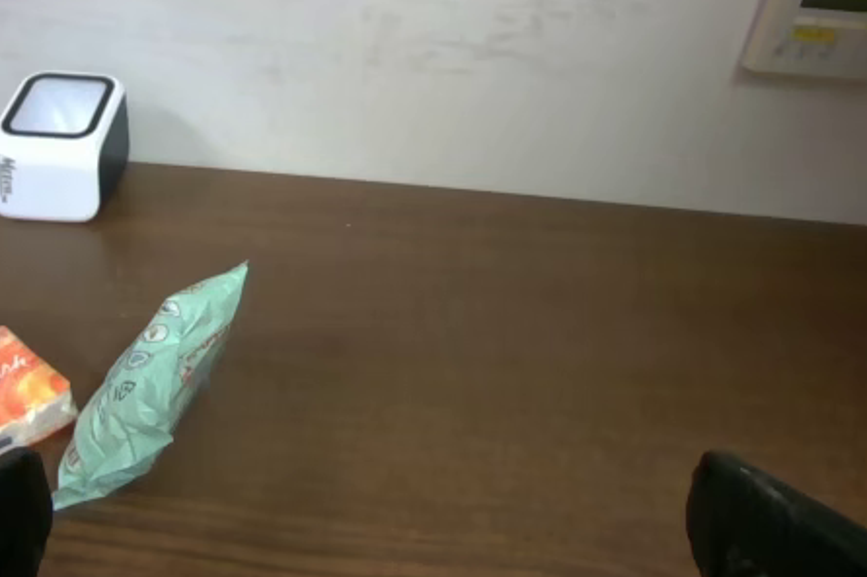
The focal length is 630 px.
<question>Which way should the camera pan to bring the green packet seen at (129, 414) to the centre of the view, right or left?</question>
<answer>Left.</answer>
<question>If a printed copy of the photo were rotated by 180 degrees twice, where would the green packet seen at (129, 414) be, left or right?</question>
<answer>Left.</answer>
